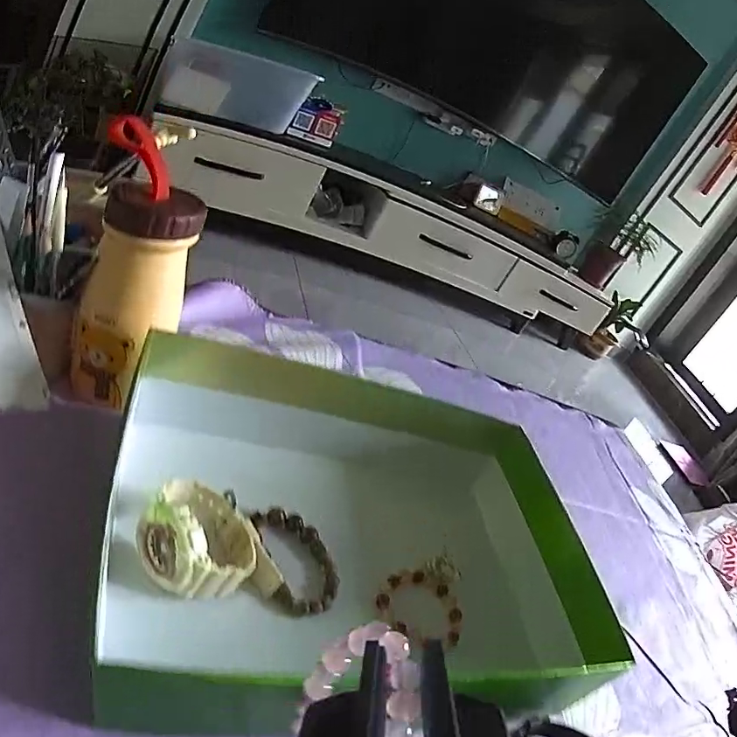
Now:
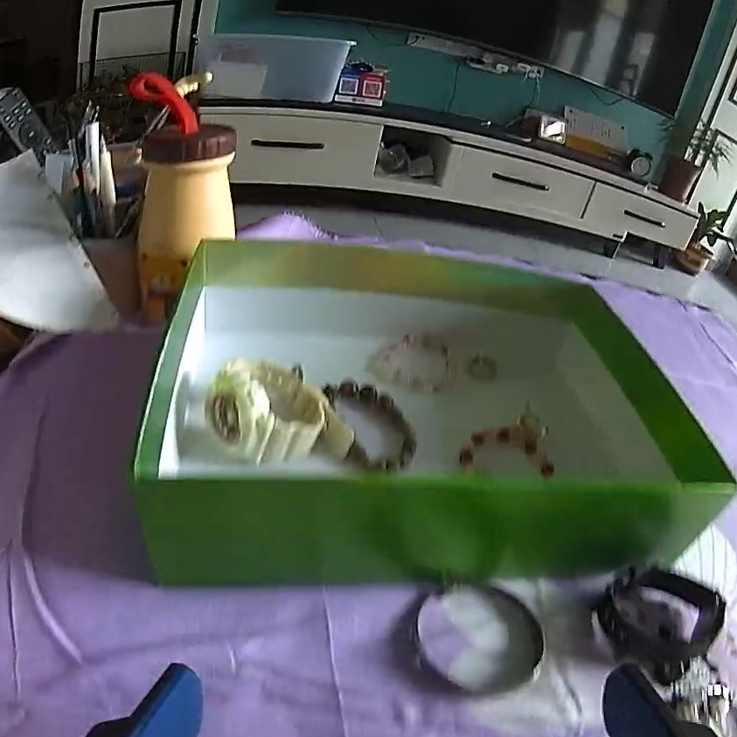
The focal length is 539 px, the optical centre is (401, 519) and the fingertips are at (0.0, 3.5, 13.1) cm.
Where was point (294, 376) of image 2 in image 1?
[225, 501]
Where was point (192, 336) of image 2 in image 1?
[127, 434]
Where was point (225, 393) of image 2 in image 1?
[161, 524]
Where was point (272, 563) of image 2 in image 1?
[204, 719]
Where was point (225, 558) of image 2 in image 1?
[169, 719]
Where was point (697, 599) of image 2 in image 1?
out of view
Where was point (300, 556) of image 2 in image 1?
[229, 713]
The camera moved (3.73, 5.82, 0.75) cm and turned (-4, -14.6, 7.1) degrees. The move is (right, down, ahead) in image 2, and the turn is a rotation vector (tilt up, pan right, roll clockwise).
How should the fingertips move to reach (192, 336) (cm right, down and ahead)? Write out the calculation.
In image 1: (127, 434)
Lens distortion: too large to triangulate
Estimated depth ≈ 28.5 cm
Right of the camera ≈ -12.2 cm
Down from the camera ≈ -10.7 cm
From the fingertips = (right, down, depth) - fingertips = (-12.2, -10.7, 28.5) - (0.0, 3.5, 13.1) = (-12.2, -14.2, 15.4) cm
Between the fingers? no
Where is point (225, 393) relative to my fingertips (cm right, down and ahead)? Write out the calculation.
In image 1: (161, 524)
Lens distortion: too large to triangulate
Estimated depth ≈ 25.1 cm
Right of the camera ≈ -8.7 cm
Down from the camera ≈ -6.2 cm
From the fingertips = (right, down, depth) - fingertips = (-8.7, -6.2, 25.1) - (0.0, 3.5, 13.1) = (-8.7, -9.7, 12.0) cm
Between the fingers? no
